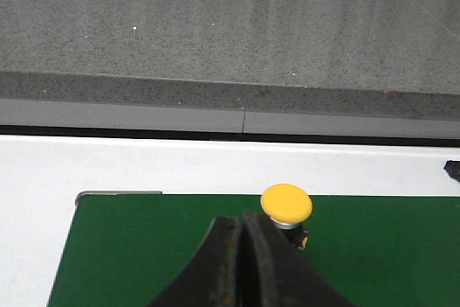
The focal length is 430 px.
Q: What is the 3D position of the small black connector relative to the camera, given as x, y, z in meters with axes x right, y forward, z up?
A: 0.294, 0.590, -0.032
Q: What is the position of the yellow button in meters, measured from the camera along the axes x right, y forward, z up?
A: 0.034, 0.307, -0.042
